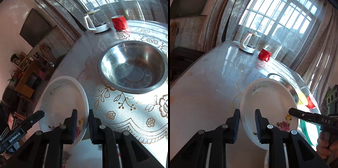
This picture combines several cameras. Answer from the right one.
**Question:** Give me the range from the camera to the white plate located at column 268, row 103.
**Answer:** The camera is 17.1 cm from the white plate located at column 268, row 103.

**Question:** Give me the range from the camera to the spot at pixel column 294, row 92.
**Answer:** The camera is 35.2 cm from the spot at pixel column 294, row 92.

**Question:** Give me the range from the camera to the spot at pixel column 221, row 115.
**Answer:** The camera is 17.6 cm from the spot at pixel column 221, row 115.

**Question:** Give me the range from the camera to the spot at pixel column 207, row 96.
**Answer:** The camera is 19.4 cm from the spot at pixel column 207, row 96.

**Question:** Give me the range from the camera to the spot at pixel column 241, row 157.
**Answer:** The camera is 11.9 cm from the spot at pixel column 241, row 157.

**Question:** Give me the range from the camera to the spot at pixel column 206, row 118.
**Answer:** The camera is 15.2 cm from the spot at pixel column 206, row 118.

